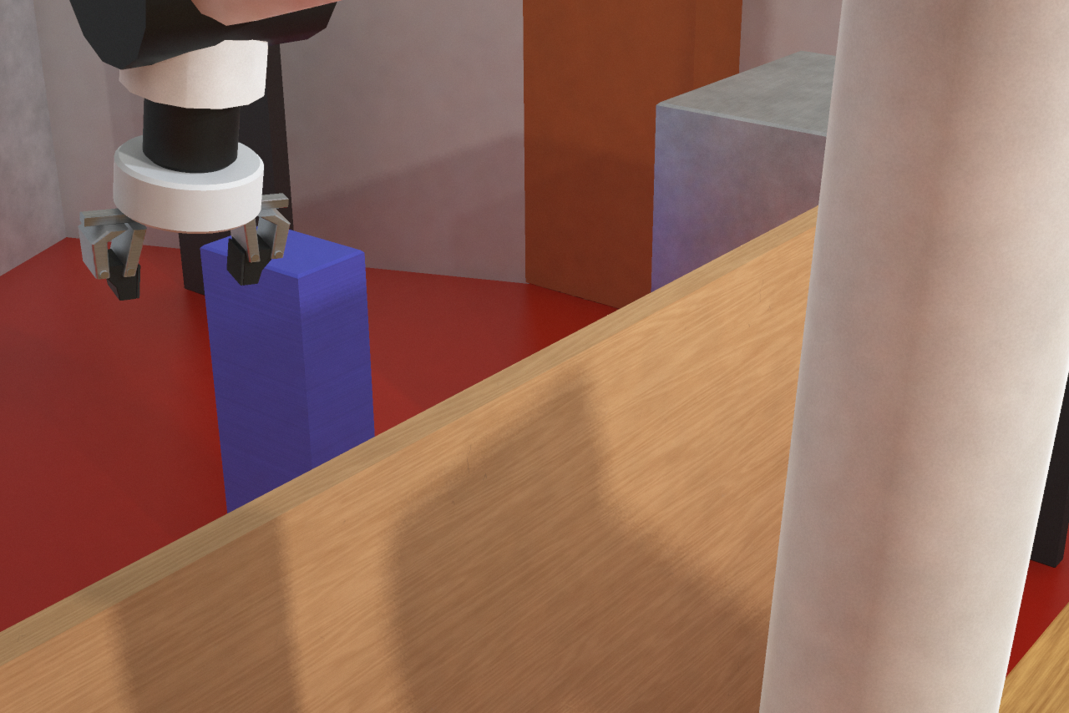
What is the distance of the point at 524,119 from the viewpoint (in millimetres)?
3481

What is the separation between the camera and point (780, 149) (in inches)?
78.93

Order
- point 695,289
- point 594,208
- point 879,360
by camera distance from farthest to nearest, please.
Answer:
1. point 594,208
2. point 695,289
3. point 879,360

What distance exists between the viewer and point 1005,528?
0.446 m

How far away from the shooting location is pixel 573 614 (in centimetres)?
91.2

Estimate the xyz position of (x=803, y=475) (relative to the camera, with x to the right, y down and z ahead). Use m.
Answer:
(0.083, 0.037, 0.465)

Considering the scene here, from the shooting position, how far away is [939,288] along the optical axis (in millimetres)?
409

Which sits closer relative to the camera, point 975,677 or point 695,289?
point 975,677

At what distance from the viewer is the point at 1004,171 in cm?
39.1

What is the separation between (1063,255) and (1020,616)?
2.072 metres

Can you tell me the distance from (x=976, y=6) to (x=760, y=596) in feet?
2.605

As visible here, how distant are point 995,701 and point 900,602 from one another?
0.062 m

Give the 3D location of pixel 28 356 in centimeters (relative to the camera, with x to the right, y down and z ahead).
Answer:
(-109.4, -0.1, 327.2)

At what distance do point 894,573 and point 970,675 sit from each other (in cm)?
4.7

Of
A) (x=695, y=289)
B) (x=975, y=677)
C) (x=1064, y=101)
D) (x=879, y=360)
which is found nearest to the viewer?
(x=1064, y=101)

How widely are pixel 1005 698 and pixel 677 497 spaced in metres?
0.235

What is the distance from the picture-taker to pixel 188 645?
65.8cm

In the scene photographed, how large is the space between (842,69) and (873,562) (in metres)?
0.145

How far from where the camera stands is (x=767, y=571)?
44.13 inches

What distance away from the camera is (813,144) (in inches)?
77.61

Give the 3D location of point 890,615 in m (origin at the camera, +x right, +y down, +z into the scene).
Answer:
(0.108, 0.078, 0.457)

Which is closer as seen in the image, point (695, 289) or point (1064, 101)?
point (1064, 101)

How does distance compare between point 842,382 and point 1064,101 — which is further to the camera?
point 842,382
